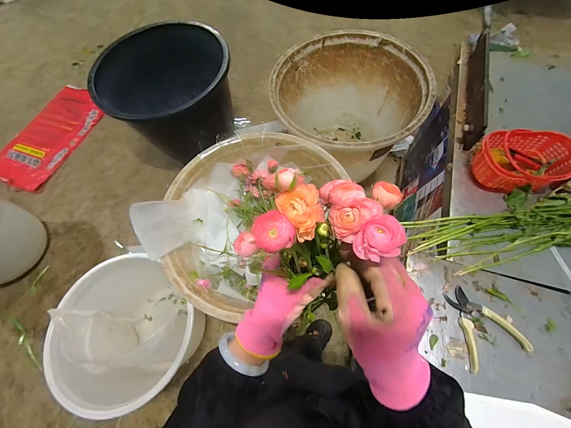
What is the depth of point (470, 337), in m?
0.52
